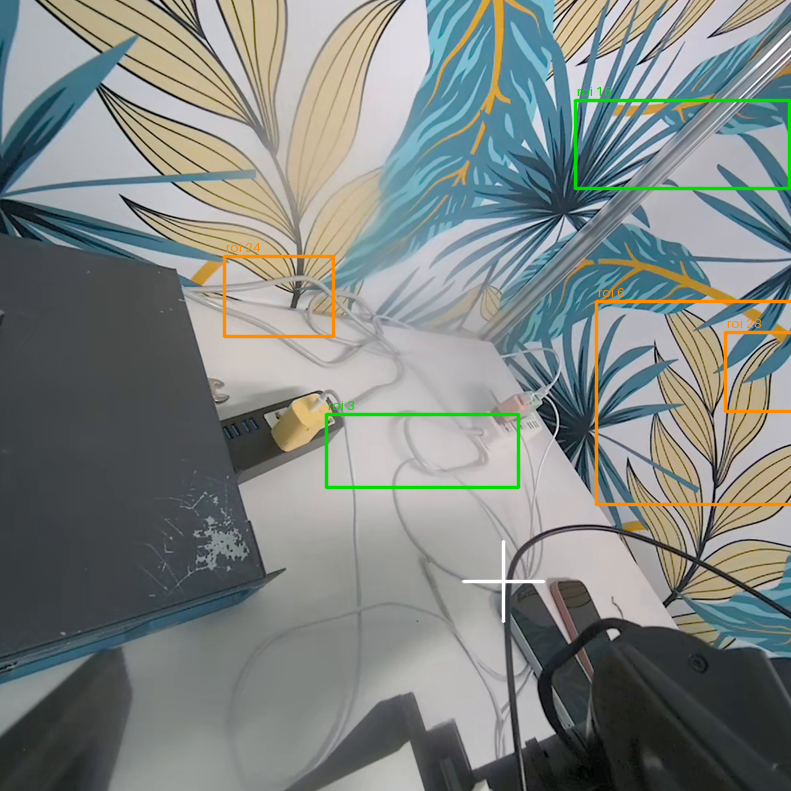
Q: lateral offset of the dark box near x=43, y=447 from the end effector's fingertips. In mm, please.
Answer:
left by 202 millimeters
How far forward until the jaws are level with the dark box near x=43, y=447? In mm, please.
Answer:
198 millimeters
